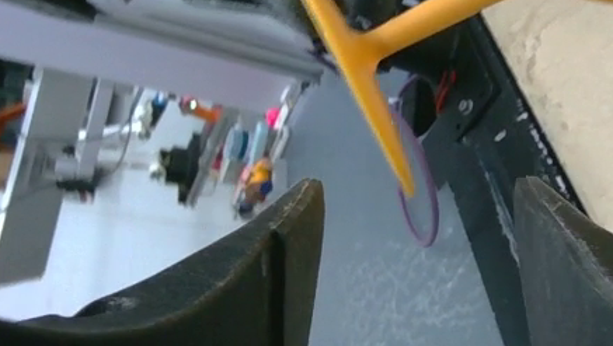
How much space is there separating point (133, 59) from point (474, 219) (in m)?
0.673

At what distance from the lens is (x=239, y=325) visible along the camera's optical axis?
0.271ft

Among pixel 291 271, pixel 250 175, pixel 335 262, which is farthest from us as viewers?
pixel 250 175

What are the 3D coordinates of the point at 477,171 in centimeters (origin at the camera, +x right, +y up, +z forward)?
(14.8, 0.1, 51.4)

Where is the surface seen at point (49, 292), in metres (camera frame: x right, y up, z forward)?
(-1.125, -0.526, 3.048)

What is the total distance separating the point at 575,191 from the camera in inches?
16.19

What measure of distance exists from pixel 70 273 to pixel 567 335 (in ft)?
10.680

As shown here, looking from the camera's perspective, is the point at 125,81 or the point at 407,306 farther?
the point at 125,81

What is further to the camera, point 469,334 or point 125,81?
point 125,81

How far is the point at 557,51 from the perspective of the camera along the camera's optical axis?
449 millimetres

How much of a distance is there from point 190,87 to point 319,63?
28.4cm

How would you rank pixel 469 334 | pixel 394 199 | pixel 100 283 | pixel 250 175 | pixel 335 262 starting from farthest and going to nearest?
pixel 100 283 → pixel 250 175 → pixel 335 262 → pixel 394 199 → pixel 469 334

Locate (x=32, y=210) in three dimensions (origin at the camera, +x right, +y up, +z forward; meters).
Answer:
(-0.488, -0.065, 1.233)

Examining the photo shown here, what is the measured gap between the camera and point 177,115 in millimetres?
1759

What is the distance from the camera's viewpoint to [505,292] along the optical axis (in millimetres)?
454

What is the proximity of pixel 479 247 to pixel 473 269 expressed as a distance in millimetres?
20

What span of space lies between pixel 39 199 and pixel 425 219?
895 mm

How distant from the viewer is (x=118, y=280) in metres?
3.143

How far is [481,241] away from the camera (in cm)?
49.3

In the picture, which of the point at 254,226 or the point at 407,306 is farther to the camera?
the point at 407,306

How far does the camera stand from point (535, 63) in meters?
0.472

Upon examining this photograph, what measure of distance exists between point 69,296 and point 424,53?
2.822 metres

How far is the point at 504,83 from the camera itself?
50.4cm
